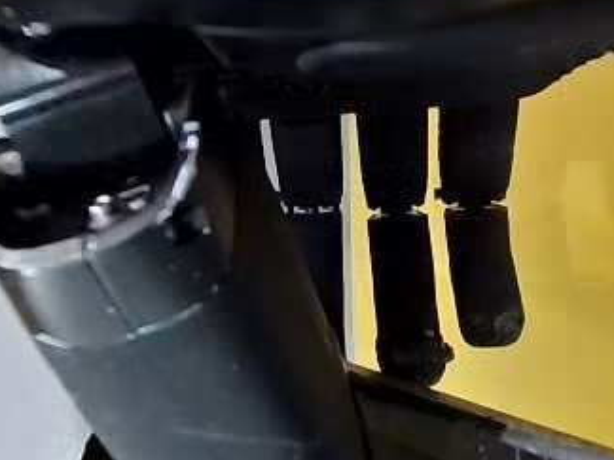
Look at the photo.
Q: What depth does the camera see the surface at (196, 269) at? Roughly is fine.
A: 6 centimeters
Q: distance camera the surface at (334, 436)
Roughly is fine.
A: 7 centimeters
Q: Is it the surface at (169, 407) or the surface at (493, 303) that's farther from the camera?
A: the surface at (493, 303)
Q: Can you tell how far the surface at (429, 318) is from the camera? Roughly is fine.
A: 15 centimeters
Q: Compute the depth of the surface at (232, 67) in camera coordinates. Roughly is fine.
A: 6 centimeters
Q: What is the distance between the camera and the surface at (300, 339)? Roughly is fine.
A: 7 centimeters
